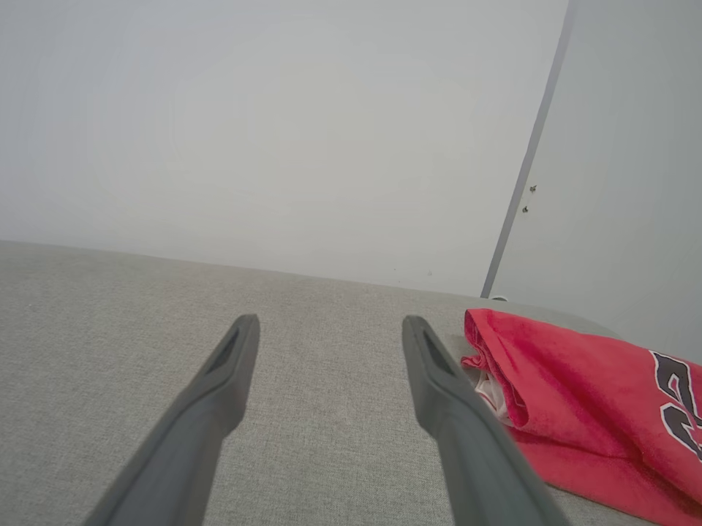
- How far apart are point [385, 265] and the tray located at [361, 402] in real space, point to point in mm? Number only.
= no tray in this image
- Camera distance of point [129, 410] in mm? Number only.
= 232
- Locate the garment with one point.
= [591, 408]
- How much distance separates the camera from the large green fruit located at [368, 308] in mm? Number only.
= large green fruit not found
